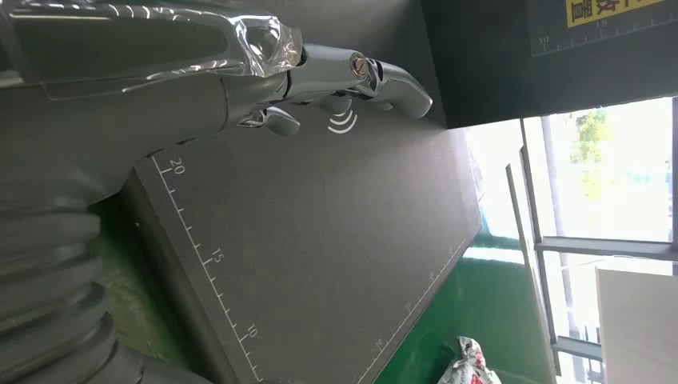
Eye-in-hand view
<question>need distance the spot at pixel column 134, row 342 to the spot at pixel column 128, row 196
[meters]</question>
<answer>about 0.071 meters</answer>
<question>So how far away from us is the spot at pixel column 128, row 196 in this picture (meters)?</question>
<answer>about 0.134 meters</answer>
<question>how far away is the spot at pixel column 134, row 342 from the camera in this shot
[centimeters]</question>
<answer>about 15.5 centimeters</answer>
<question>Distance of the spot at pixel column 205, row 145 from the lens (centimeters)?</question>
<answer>about 15.5 centimeters</answer>
